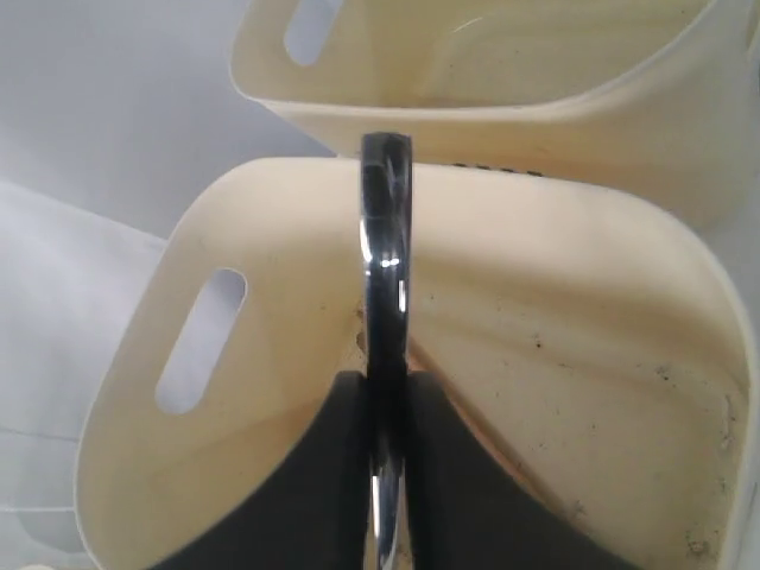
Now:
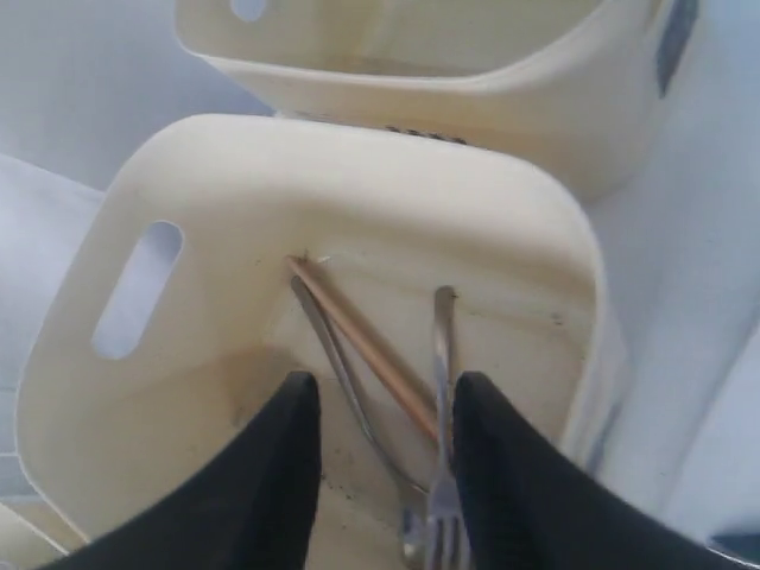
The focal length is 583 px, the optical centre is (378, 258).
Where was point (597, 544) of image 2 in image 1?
on the gripper
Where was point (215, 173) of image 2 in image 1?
[276, 219]
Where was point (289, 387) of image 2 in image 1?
on the gripper
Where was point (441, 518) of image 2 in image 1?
out of view
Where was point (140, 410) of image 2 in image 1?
[203, 467]
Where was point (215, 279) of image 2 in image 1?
[278, 327]
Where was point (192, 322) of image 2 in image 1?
[256, 372]
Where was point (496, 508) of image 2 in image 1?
on the gripper
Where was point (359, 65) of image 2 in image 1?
[422, 102]
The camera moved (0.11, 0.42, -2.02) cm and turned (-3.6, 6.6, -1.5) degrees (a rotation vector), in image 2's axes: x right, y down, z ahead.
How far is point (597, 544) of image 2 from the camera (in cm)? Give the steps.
Match in image 1: it moves with the camera, so can't triangulate
Estimated depth ~ 6.3 cm
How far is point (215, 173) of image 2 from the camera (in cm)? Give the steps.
Match in image 1: (276, 219)
Lens distortion: small
Corrected for the turn = (276, 219) rotated by (3.6, -6.6, 1.5) degrees = (206, 177)
Disparity in x = 206 - 215 = -9 px, too small to triangulate
Estimated depth ~ 30.7 cm
